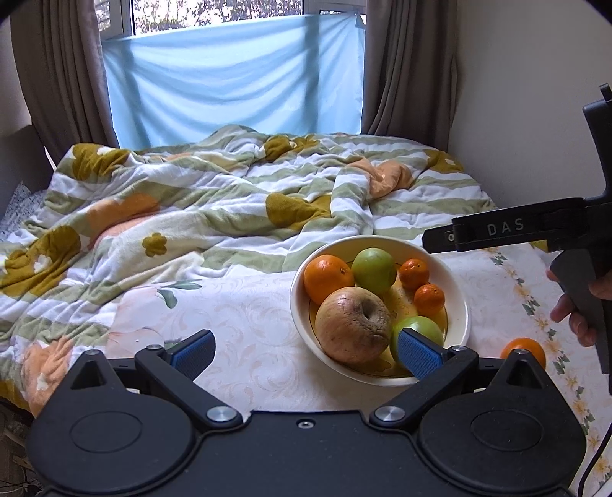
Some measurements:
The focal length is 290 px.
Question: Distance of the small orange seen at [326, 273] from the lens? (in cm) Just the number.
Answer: 28.7

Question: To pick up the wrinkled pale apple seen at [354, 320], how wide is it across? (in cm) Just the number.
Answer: 6.7

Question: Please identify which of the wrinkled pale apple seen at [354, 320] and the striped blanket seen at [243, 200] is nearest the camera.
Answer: wrinkled pale apple

